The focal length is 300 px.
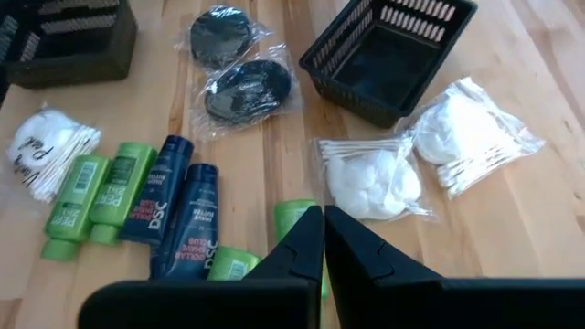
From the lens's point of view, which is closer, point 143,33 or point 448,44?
point 448,44

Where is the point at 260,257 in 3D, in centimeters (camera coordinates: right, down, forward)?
(-3.3, 8.1, 25.9)

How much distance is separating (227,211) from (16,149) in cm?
22.7

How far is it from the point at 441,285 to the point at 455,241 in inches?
9.83

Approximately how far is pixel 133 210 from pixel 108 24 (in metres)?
0.27

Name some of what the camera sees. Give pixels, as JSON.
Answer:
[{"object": "green bottle", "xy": [294, 219]}]

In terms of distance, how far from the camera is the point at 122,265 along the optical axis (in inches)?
10.42

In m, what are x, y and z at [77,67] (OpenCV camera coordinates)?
(-0.242, -0.107, 0.321)

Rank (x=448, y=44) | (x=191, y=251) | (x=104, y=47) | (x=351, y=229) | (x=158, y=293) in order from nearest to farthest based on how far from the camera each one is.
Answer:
(x=158, y=293), (x=351, y=229), (x=191, y=251), (x=448, y=44), (x=104, y=47)

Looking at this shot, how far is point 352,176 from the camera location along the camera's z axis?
0.847 ft

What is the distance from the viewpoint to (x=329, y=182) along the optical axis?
0.27 m

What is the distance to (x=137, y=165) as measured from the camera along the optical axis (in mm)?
278

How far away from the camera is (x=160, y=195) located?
259mm

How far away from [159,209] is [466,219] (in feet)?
0.87

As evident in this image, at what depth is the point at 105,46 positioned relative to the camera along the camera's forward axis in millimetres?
375

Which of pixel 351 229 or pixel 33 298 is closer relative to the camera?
pixel 351 229

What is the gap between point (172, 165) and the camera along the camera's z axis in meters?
0.27

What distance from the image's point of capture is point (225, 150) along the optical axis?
304mm
